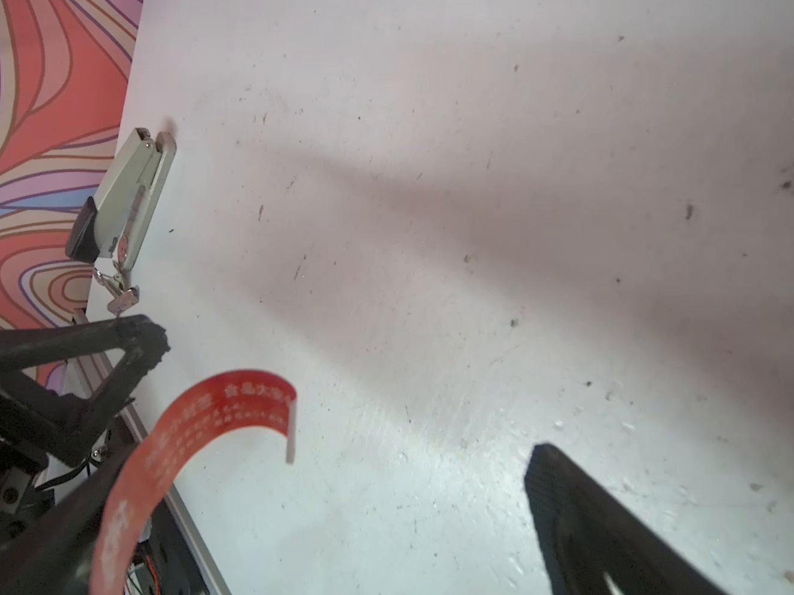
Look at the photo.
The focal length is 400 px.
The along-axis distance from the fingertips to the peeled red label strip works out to 0.025 m.
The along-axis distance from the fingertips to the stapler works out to 0.300 m.
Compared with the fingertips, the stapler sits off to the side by 0.231 m to the left.
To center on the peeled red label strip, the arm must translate left.
